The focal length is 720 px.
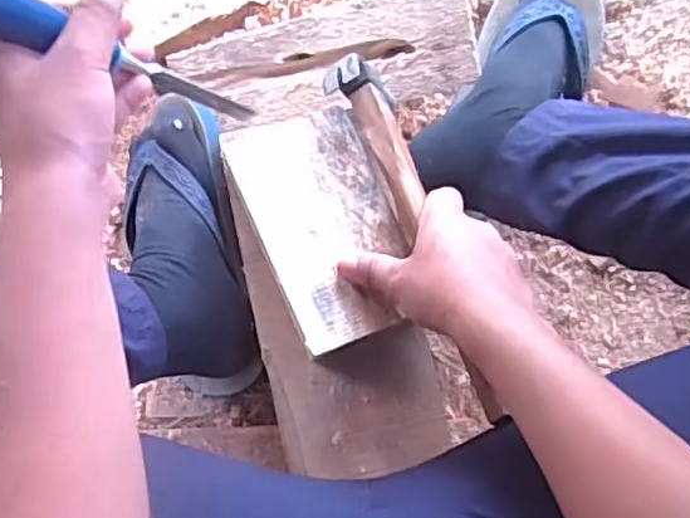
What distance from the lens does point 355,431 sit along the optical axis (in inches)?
20.19

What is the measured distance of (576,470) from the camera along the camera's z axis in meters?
0.331

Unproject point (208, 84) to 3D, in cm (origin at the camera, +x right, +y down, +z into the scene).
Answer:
(-11.4, -14.4, 59.3)

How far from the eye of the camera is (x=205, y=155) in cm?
55.9

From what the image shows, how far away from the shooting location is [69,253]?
0.301 meters

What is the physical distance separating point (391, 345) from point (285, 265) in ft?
0.322

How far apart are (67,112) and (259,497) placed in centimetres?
21.8

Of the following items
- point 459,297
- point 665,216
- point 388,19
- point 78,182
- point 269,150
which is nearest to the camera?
point 78,182

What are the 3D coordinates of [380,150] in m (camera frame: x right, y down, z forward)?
(0.024, -0.075, 0.503)

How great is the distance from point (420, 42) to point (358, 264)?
0.216m

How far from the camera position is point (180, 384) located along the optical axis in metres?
0.596

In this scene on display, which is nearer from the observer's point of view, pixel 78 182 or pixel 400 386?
pixel 78 182

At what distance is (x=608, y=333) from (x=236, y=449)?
33.4cm

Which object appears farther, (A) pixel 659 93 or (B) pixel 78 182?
(A) pixel 659 93

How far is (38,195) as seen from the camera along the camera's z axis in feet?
0.986

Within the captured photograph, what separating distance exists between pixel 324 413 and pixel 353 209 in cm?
14.7

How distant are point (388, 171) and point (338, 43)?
14.8 cm

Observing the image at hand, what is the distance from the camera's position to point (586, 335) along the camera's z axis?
63.5cm

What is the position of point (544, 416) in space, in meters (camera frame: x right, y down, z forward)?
(0.095, 0.075, 0.346)

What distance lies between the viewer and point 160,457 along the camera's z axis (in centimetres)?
39.5

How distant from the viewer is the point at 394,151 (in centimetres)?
50.1

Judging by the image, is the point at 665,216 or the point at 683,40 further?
the point at 683,40

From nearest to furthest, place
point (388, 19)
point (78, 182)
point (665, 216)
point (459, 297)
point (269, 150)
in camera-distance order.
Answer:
point (78, 182)
point (459, 297)
point (665, 216)
point (269, 150)
point (388, 19)
